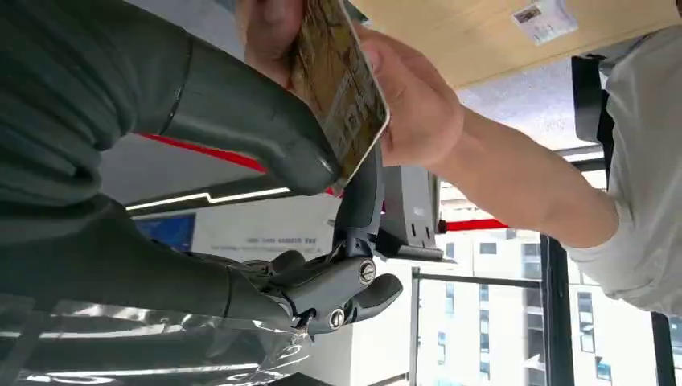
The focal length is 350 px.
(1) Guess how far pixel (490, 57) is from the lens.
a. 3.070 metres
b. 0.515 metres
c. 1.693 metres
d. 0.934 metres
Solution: b
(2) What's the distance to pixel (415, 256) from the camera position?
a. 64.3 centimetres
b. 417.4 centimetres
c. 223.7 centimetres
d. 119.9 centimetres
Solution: d
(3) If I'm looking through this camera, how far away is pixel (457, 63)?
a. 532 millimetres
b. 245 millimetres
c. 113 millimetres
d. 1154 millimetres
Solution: a
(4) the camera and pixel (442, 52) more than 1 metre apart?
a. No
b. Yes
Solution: a
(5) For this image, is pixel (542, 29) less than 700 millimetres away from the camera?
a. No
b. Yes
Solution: b
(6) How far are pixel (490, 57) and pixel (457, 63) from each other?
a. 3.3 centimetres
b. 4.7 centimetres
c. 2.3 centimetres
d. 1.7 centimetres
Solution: b
